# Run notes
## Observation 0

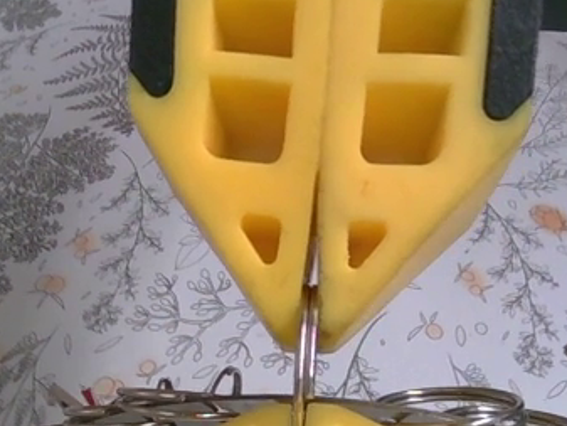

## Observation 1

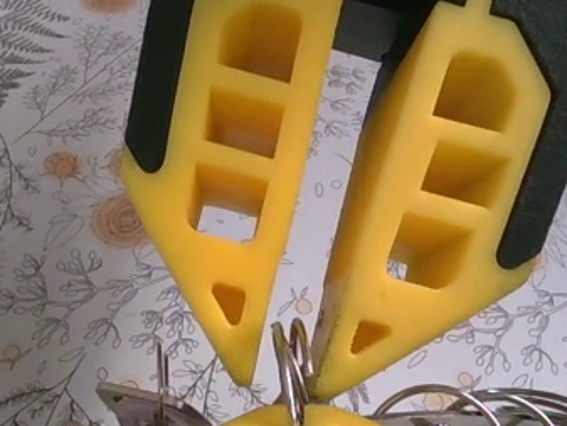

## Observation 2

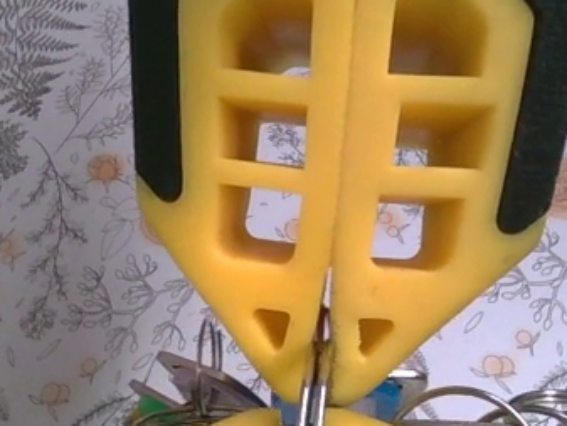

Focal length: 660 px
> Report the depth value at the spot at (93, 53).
0.428 m
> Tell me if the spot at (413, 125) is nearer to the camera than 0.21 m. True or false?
true
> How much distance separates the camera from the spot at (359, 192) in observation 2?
0.082 m
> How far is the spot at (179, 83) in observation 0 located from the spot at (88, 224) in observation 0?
0.293 m
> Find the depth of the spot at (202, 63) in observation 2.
0.080 m
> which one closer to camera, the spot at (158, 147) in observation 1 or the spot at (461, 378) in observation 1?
the spot at (158, 147) in observation 1
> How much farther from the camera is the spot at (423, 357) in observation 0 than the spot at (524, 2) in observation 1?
0.208 m
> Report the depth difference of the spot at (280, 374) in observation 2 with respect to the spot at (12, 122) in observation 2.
-0.310 m
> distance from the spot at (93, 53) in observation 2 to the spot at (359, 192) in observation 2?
0.384 m
